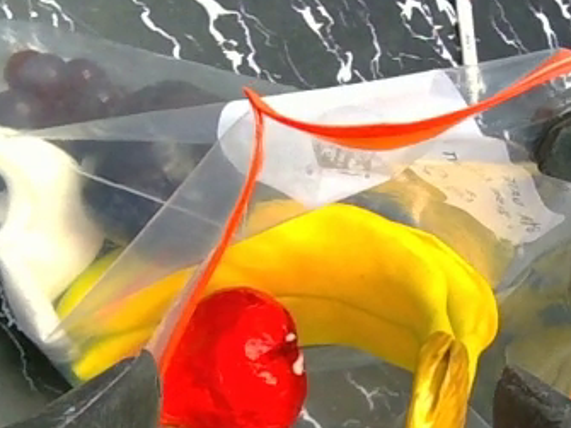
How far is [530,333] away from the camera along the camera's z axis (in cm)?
22.5

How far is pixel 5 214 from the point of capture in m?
0.271

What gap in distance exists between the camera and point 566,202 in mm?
192

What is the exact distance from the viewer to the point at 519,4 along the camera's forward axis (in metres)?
0.593

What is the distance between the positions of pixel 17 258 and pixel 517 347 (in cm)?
17.7

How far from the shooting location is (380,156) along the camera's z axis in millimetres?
170

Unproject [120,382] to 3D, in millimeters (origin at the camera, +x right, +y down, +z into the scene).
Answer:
(-29, 30, 129)

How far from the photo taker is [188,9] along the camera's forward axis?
0.428 metres

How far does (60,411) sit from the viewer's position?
0.370 ft

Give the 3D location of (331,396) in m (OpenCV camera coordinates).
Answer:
(0.028, 0.110, 0.434)

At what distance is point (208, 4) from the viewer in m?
0.435

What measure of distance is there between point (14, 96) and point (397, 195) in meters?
0.238

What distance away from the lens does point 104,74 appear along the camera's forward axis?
1.287 ft

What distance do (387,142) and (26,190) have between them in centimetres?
15.8

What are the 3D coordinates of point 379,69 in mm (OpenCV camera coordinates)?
(63, -96, 500)
